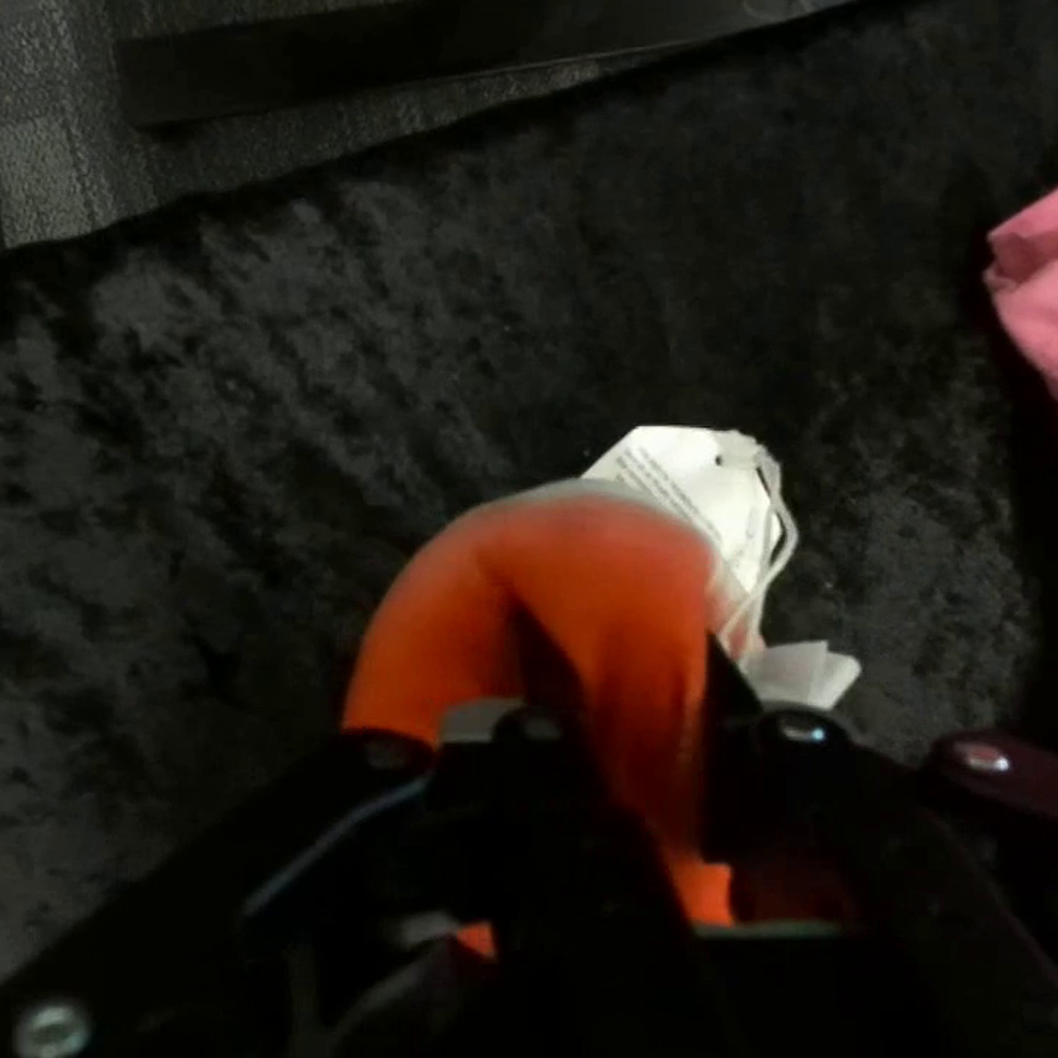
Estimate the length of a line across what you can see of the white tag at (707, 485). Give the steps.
Real span ≈ 3.6 cm
Opposite edges: (632, 432), (779, 537)
Apparent span = √((779 − 632)² + (537 − 432)²) = 181 px
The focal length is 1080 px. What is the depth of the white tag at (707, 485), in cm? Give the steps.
Depth = focal length × real span / apparent span = 1080 × 3.6 / 181 = 21.5 cm
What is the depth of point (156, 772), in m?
0.21
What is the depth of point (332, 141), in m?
1.00
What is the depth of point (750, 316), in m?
0.20
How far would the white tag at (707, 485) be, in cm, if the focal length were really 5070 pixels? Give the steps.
Depth = focal length × real span / apparent span = 5070 × 3.6 / 181 = 100.8 cm
